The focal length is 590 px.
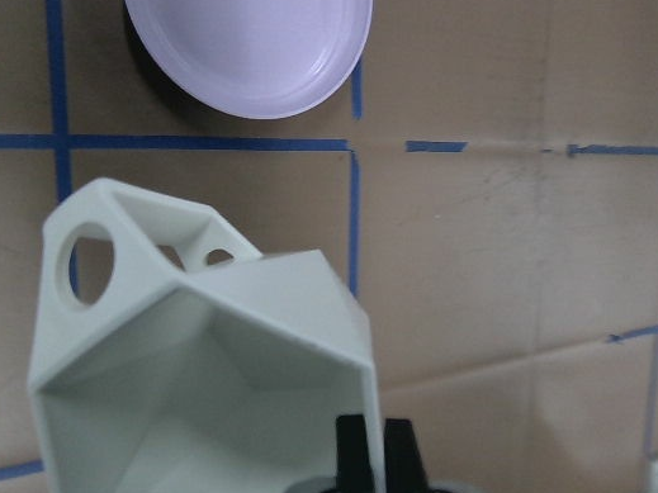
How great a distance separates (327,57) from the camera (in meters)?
0.484

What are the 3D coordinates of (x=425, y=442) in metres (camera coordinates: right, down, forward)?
(0.102, 0.208, 0.625)

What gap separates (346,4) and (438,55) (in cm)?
11.1

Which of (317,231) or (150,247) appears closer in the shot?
(150,247)

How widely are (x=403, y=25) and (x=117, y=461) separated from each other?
0.461 m

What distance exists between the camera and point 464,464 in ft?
2.163

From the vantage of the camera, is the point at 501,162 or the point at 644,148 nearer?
the point at 501,162

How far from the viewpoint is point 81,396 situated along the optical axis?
0.149 metres

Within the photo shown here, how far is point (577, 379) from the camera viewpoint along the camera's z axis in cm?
73.0

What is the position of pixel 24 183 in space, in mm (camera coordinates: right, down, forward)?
(-208, -43, 403)

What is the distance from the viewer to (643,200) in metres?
0.734

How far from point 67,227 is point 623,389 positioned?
0.802 metres

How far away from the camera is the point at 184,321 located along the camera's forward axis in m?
0.190

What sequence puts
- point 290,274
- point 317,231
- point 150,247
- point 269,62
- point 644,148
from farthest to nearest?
point 644,148, point 317,231, point 269,62, point 290,274, point 150,247

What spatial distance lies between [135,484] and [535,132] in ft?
1.864

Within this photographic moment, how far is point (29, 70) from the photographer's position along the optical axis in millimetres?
391

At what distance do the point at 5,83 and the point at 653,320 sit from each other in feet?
2.601

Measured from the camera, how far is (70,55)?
0.401 metres

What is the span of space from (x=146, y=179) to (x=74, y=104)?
7.1 cm

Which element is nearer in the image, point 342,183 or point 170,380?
point 170,380

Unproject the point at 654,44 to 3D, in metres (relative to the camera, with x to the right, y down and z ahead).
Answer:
(0.392, -0.243, 0.694)

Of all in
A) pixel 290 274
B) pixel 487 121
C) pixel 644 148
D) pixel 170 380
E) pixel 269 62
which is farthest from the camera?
pixel 644 148

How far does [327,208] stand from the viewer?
519 millimetres
